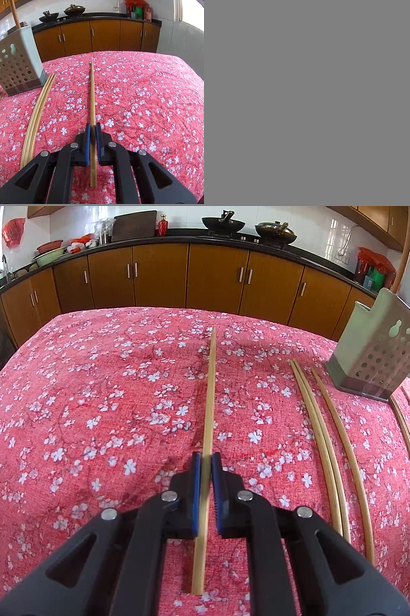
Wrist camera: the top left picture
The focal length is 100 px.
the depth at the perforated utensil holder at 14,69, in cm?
13.3cm
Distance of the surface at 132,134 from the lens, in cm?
12.2cm
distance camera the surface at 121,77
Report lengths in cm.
20.8cm
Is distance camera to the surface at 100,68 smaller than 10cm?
Nope
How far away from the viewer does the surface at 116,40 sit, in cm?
118.4cm
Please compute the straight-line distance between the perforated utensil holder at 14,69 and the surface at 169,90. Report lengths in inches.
13.7in
